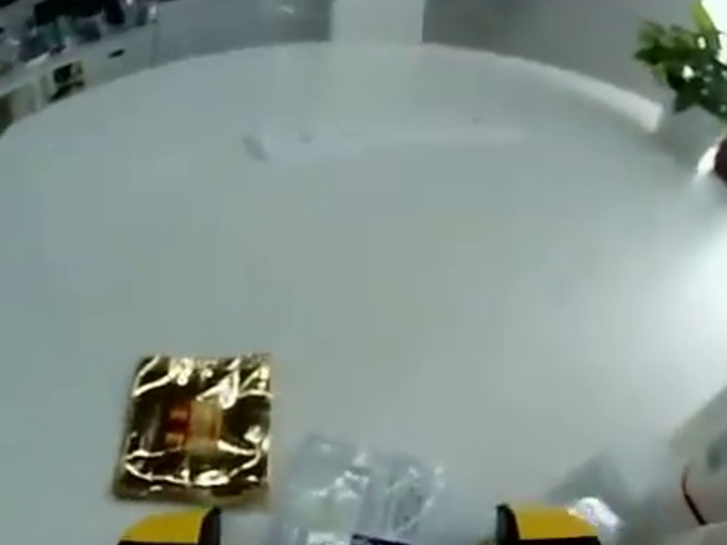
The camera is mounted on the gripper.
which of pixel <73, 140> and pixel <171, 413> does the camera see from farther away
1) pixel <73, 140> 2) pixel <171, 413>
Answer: 1
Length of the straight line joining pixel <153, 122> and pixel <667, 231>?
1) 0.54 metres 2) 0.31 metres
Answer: 1
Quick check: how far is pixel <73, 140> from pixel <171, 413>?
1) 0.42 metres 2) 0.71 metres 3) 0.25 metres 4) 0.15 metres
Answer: 1
